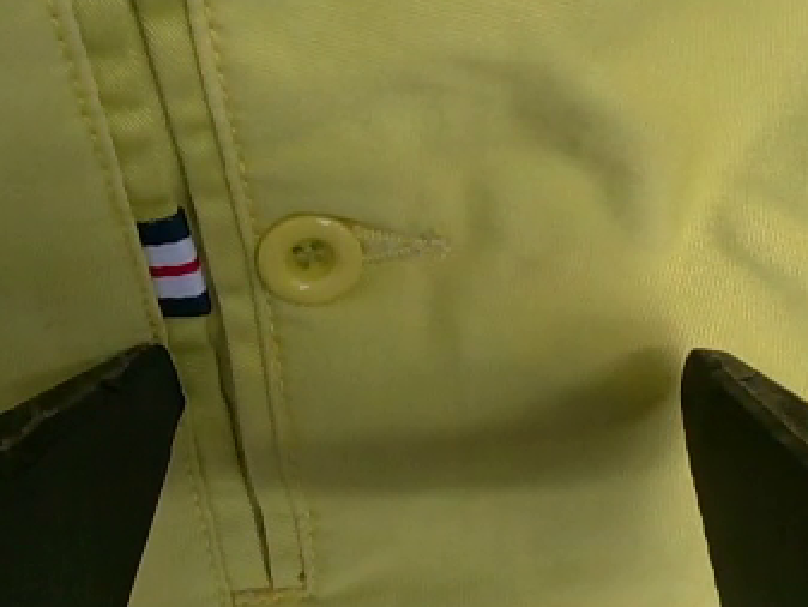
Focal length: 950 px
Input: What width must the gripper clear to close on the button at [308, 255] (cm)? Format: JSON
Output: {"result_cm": 1.6}
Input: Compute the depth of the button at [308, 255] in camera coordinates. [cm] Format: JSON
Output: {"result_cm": 14.6}
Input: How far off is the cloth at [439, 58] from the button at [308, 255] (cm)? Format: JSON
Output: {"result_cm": 3.7}
